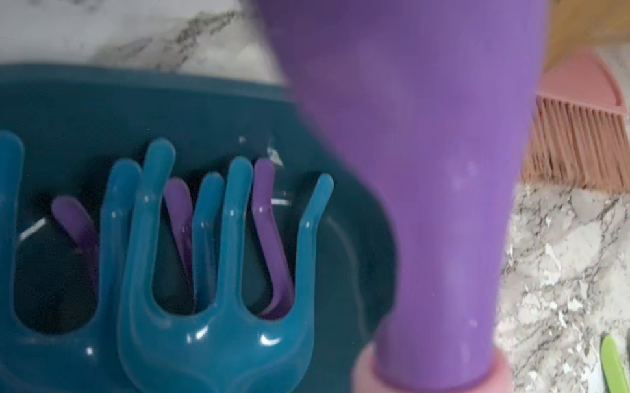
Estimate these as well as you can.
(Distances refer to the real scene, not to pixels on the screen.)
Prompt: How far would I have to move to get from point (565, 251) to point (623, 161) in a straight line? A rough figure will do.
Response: 9 centimetres

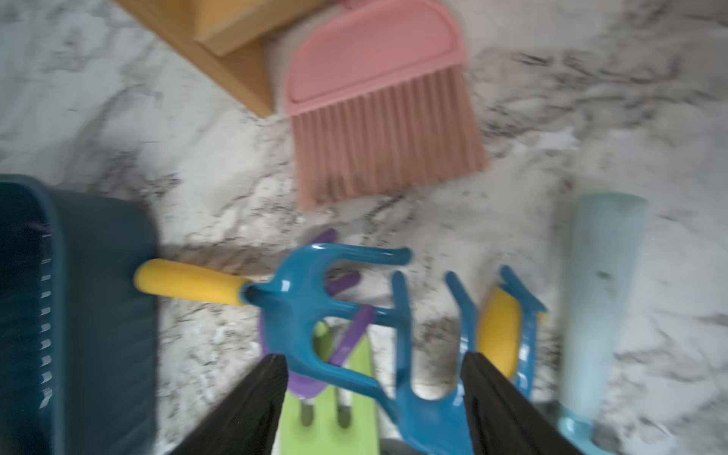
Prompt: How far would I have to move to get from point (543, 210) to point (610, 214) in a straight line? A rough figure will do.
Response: 3 centimetres

